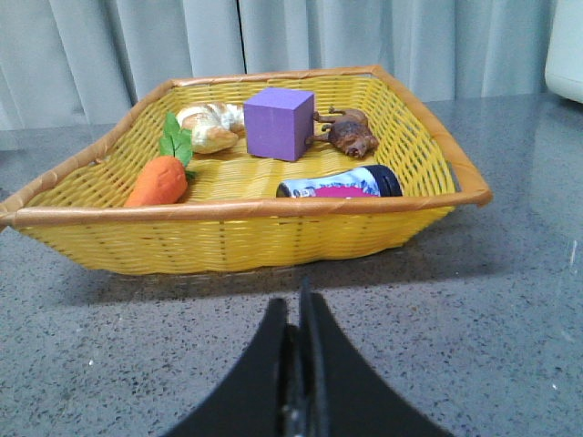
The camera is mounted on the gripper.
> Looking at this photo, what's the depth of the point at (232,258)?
Approximately 28.1 cm
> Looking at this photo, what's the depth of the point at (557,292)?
Approximately 26.2 cm
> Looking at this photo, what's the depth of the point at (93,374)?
Approximately 23.2 cm
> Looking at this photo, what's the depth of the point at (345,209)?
Approximately 24.6 cm
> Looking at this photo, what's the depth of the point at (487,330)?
Approximately 23.8 cm
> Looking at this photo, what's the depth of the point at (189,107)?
Approximately 51.6 cm
